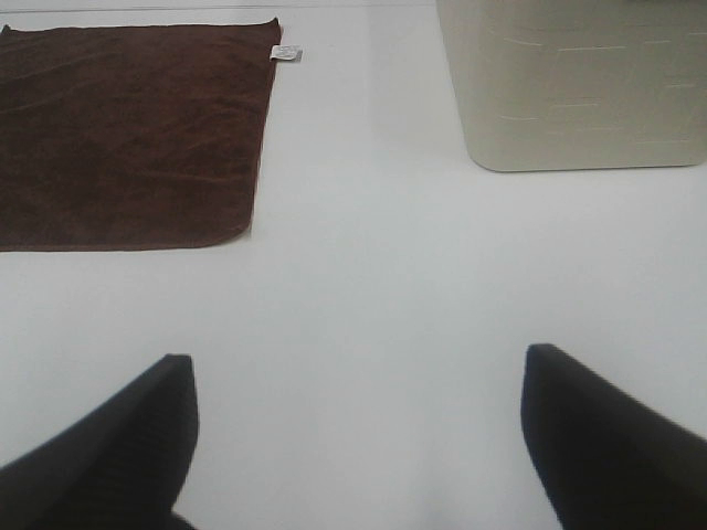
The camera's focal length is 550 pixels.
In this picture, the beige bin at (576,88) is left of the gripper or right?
right

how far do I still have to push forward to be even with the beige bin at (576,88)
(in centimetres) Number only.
32.6

